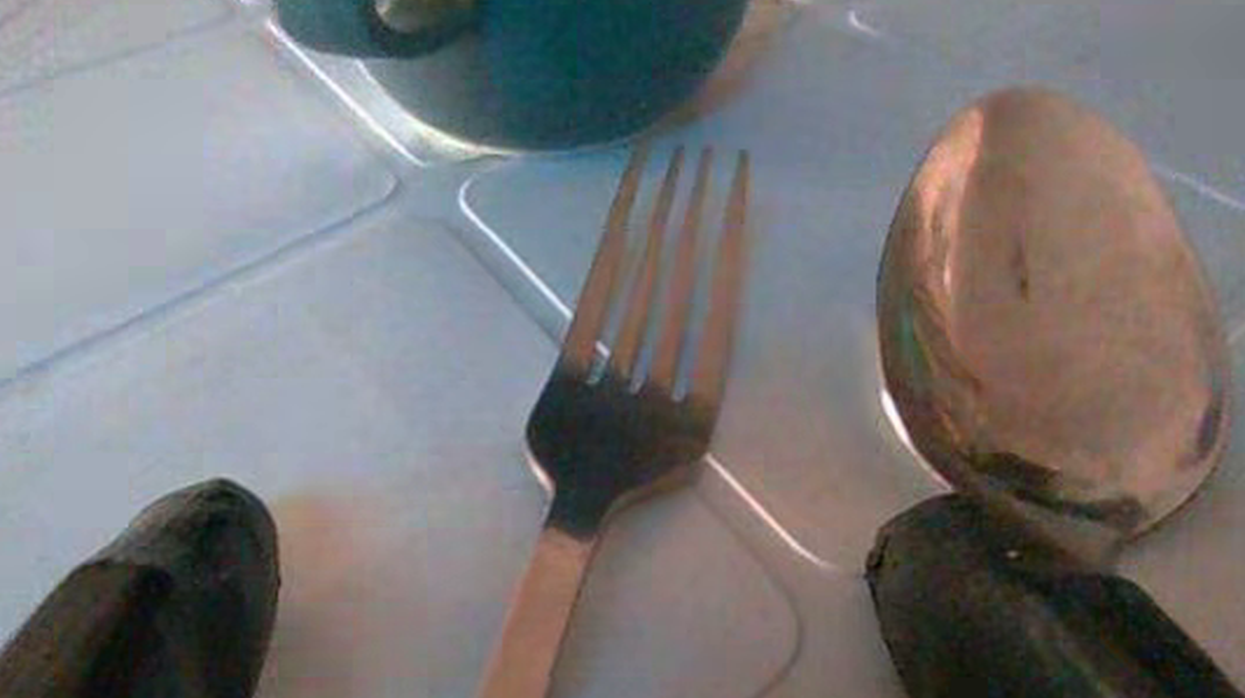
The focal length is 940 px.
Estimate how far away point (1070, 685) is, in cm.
6.7
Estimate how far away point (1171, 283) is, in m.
0.111
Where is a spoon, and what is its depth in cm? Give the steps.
Pixel: (1054, 304)
Endpoints: (948, 126), (1141, 531)
Apparent span = sqrt((1141 - 948)**2 + (531 - 126)**2) = 449 px
True span ~ 5.2 cm
Depth = focal length * true span / apparent span = 940 * 5.2 / 449 = 10.9 cm
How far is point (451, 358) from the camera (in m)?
0.130
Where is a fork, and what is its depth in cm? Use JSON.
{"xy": [550, 535], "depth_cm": 10.8}
